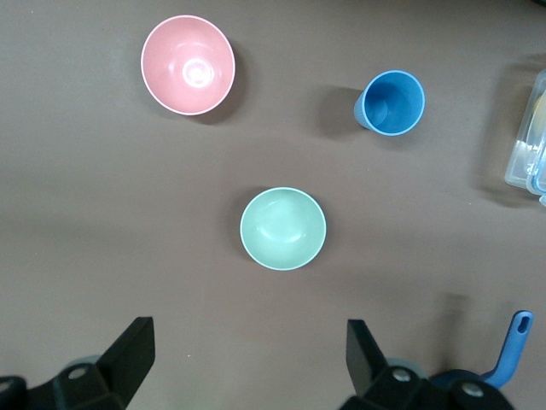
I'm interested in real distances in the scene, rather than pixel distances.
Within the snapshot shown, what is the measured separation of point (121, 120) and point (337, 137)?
1.171 ft

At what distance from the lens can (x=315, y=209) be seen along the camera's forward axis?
1.766 feet

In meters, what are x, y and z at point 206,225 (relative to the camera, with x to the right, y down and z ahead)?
(-0.119, 0.034, 0.576)

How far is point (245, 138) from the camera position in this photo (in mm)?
547

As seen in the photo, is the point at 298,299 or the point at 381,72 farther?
the point at 298,299

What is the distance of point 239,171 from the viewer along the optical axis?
558mm

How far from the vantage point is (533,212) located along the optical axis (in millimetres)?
571

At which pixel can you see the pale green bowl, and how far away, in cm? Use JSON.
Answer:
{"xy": [283, 227], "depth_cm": 57.3}

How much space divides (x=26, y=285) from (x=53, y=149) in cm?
25.7

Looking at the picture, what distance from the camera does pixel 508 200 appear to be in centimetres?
56.6

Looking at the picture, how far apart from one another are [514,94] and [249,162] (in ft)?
1.463

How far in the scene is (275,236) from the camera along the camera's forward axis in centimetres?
57.4

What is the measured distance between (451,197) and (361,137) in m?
0.191

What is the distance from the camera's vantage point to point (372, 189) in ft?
1.849

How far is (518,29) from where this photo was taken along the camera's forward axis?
0.513 metres

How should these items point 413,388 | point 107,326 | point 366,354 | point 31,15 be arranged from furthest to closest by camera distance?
point 107,326, point 31,15, point 366,354, point 413,388

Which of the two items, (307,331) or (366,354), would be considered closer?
(366,354)

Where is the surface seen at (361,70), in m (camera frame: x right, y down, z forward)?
(0.138, -0.217, 0.525)
